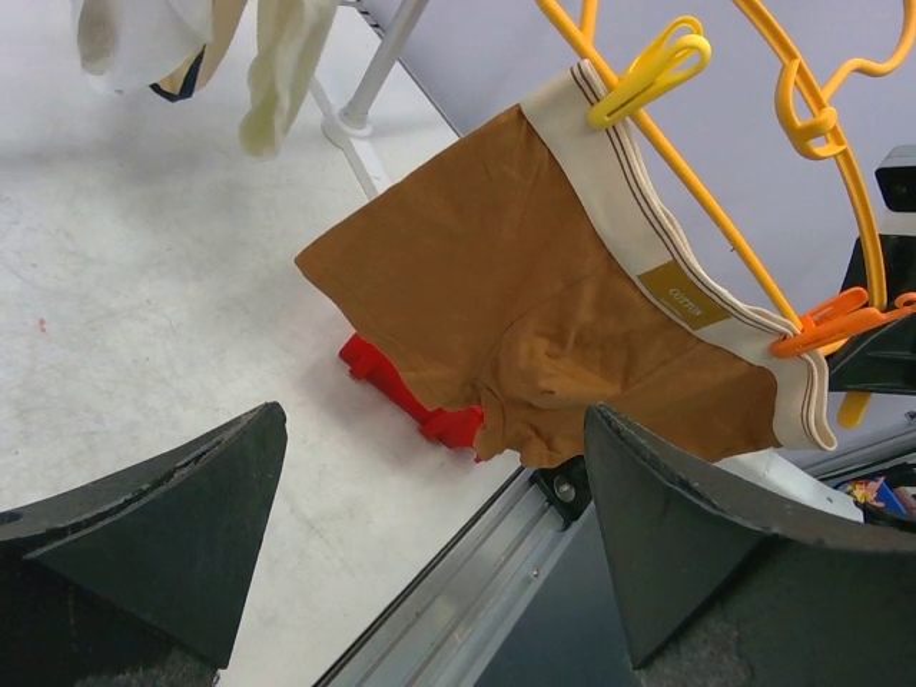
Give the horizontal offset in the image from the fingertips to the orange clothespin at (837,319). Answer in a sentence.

That's 22.1 cm to the right.

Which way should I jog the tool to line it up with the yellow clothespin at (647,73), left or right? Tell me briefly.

My answer: right.

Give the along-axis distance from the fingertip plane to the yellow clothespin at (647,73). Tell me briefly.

16.0 cm ahead.

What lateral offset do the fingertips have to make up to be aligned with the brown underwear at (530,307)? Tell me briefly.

Looks like 4.8 cm to the right.

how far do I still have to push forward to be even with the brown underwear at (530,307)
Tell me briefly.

15.3 cm or so.

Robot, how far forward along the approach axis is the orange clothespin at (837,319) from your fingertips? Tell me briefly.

The orange clothespin at (837,319): 13.7 cm.

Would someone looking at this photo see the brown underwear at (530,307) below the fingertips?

No.

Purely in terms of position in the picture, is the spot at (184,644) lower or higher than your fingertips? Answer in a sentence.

In the picture, the spot at (184,644) appears lower than the fingertips.

